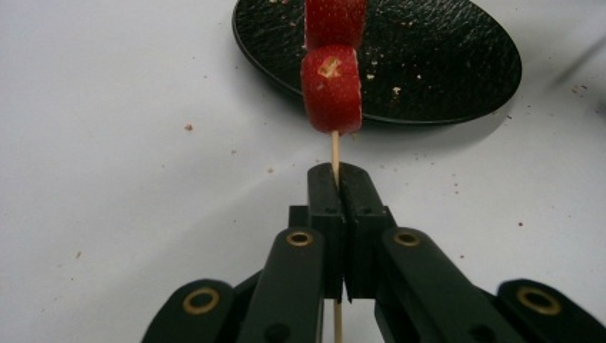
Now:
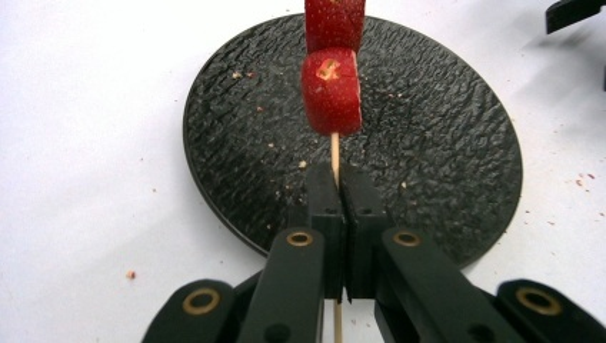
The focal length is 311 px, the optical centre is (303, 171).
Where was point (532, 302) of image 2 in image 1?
on the gripper
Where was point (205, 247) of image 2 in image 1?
[250, 114]
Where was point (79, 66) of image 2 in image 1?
[137, 0]
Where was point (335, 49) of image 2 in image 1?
moved
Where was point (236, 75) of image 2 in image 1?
[272, 0]
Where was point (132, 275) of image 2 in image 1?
[189, 128]
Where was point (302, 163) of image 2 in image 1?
hidden
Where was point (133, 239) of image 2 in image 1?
[189, 106]
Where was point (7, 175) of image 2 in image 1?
[83, 63]
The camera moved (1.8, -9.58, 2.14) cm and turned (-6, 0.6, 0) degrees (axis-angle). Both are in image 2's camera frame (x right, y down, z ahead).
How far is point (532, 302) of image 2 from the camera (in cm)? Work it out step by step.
In image 1: it moves with the camera, so can't triangulate
Estimated depth ≈ 5.6 cm
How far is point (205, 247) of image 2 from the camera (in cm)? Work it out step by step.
In image 1: (250, 114)
Lens distortion: small
Corrected for the turn = (250, 114) rotated by (6, -0.6, 0) degrees = (245, 79)
Shift in y = 79 - 247 = -168 px
Pixels from centre = 79 - 171 = -92 px
Depth = (focal length × move down - pixels from centre × move ahead) / shift = (311 × (-9.58) - (-92) × 2.14) / (-168) = (-2979.38 - (-196.88)) / (-168) = -2782.5 / (-168) = 16.6 cm
